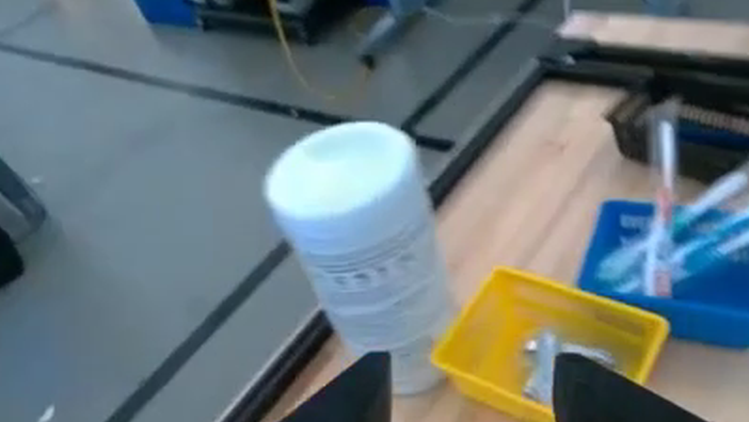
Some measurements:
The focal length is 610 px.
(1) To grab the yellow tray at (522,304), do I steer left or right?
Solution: My answer: right.
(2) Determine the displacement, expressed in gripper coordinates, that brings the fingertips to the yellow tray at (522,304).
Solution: You'd move 7.8 cm right, 15.2 cm down and 40.7 cm forward.
